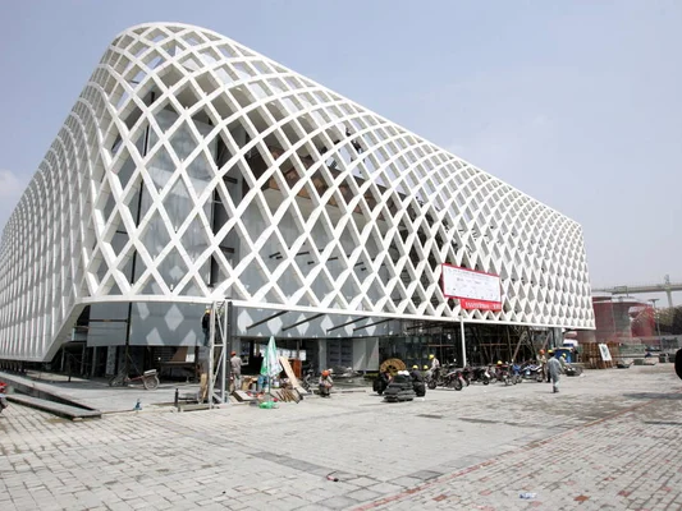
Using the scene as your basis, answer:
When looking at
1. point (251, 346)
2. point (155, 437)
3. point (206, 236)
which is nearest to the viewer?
point (155, 437)

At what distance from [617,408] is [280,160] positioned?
60.9ft

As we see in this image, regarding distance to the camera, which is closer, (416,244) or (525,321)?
(416,244)

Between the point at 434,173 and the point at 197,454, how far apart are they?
30.6 meters

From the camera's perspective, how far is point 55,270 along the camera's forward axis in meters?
26.7

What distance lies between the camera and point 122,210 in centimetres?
1955

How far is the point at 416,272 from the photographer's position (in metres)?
30.0

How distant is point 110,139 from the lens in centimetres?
2207

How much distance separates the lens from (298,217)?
23714 mm

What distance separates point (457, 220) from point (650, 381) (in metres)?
16.6

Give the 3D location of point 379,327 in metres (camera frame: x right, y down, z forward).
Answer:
(2.83, 5.32, 31.97)

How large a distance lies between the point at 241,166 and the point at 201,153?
2881mm

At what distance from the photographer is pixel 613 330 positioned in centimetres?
7846

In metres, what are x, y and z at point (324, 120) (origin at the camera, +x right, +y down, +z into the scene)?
(-1.08, -8.86, 28.55)

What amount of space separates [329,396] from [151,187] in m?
12.2

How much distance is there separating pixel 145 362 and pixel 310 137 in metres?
16.2

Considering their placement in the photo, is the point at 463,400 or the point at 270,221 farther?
the point at 270,221

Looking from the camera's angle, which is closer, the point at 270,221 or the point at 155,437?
the point at 155,437

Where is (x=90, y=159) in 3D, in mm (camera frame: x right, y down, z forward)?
(-13293, -5123, 23125)

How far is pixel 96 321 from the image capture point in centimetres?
2250

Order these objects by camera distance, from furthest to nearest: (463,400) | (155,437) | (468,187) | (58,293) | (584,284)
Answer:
(584,284)
(468,187)
(58,293)
(463,400)
(155,437)

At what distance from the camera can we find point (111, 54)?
957 inches

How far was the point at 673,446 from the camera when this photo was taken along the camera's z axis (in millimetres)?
7711
